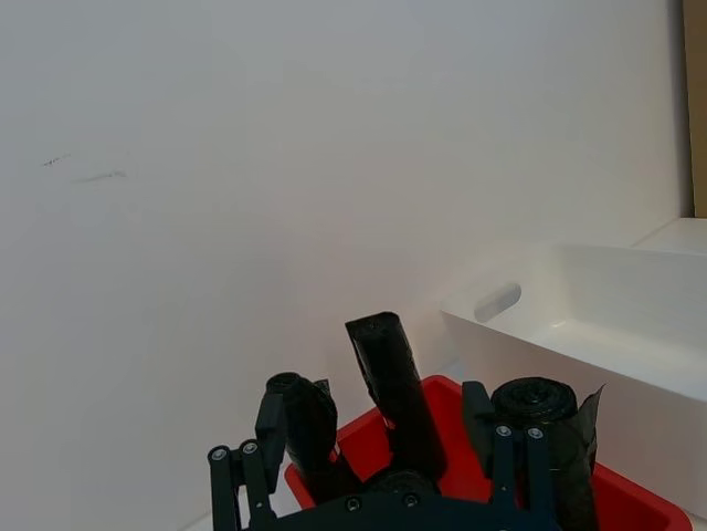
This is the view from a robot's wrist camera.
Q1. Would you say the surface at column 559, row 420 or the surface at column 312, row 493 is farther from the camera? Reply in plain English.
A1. The surface at column 312, row 493, I'd say.

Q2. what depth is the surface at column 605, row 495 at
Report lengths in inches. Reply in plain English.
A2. I'd estimate 11.2 inches.

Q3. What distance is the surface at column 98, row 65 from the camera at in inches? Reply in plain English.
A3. The depth is 14.2 inches.

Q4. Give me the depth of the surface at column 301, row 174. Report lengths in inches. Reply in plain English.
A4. 17.8 inches from the camera.

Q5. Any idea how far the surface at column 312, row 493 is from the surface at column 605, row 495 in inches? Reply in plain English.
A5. About 8.4 inches.

